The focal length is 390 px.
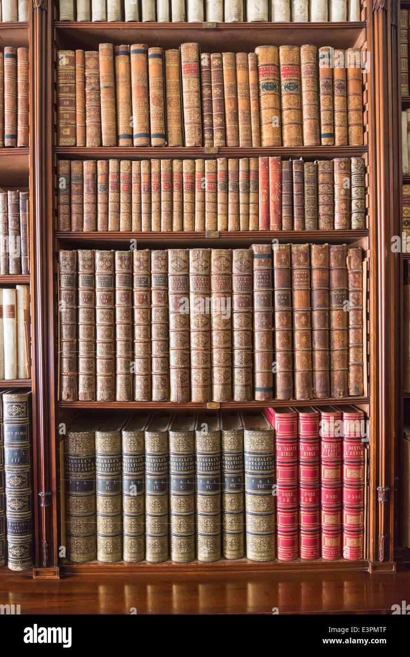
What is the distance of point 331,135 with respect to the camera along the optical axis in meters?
1.23

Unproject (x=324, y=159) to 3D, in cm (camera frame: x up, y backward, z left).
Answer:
(58, -132, -41)

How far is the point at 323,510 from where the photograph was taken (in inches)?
49.3

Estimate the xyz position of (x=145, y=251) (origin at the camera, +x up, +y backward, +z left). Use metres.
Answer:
(0.24, -1.22, 0.19)

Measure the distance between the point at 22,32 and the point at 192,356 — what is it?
1173mm

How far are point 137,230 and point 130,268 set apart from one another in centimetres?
12

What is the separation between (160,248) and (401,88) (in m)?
0.96

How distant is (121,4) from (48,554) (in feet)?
5.84

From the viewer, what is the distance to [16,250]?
1246 millimetres

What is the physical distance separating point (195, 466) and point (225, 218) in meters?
0.81

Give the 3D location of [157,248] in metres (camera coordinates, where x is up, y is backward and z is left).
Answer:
(0.31, -1.47, 0.18)

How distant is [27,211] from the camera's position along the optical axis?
1244 millimetres

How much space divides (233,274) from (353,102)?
68cm

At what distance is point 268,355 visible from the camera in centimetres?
122

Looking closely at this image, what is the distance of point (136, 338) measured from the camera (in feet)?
4.02

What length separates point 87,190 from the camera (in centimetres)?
123

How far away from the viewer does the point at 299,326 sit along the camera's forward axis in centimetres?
122

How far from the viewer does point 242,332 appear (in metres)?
1.22
